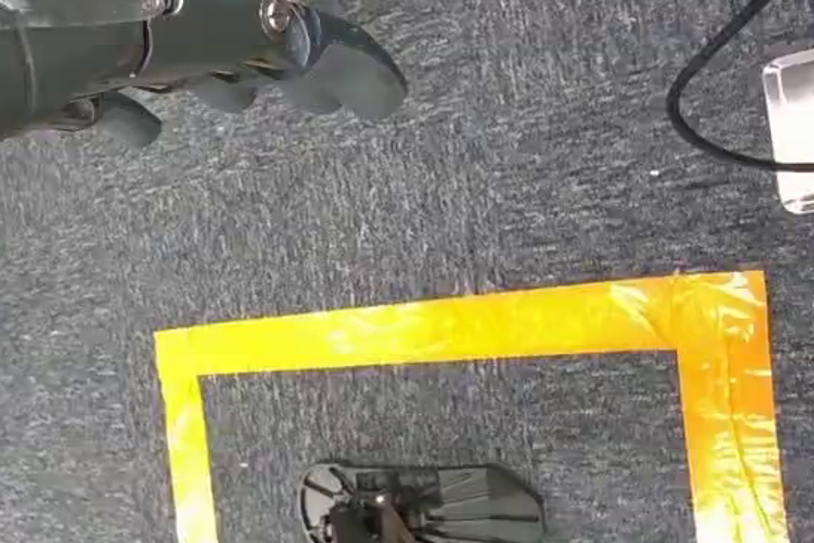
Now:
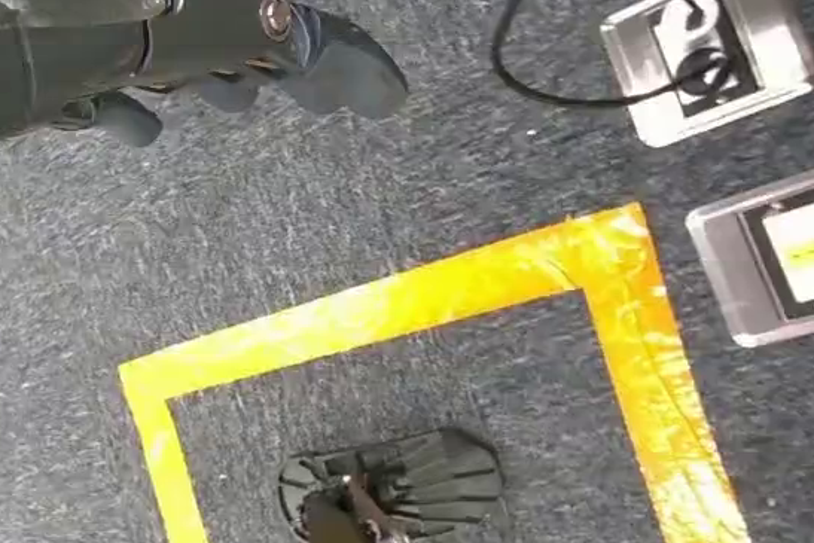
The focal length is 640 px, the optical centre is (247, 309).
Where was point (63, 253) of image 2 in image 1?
[115, 206]
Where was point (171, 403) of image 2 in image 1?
[203, 381]
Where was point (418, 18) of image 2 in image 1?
[552, 24]
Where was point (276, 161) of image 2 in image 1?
[361, 151]
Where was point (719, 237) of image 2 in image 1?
out of view
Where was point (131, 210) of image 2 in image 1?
[195, 174]
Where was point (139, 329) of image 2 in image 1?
[182, 299]
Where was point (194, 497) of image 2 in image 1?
[210, 479]
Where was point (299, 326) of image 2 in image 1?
[354, 329]
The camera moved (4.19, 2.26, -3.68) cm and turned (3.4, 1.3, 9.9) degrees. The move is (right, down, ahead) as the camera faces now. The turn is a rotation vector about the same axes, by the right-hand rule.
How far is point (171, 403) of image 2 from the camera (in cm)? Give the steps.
In image 1: (203, 381)
Lens distortion: small
Corrected for the turn = (203, 381) rotated by (-3.4, -1.3, -9.9) degrees = (204, 428)
Shift in x = 204 - 171 = 33 px
Pixels from centre = 204 - 247 = -43 px
Depth = (focal length * move right - pixels from centre * move ahead) / shift = (640 * 4.19 - (-43) * (-3.68)) / 33 = (2681.6 - 158.24) / 33 = 2523.36 / 33 = 76.5 cm
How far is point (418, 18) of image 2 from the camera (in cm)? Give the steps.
In image 1: (552, 24)
Lens distortion: small
Corrected for the turn = (552, 24) rotated by (-3.4, -1.3, -9.9) degrees = (479, 26)
Shift in x = 479 - 418 = 61 px
Pixels from centre = 479 - 247 = 232 px
Depth = (focal length * move right - pixels from centre * move ahead) / shift = (640 * 4.19 - 232 * (-3.68)) / 61 = (2681.6 - (-853.76)) / 61 = 3535.36 / 61 = 58.0 cm
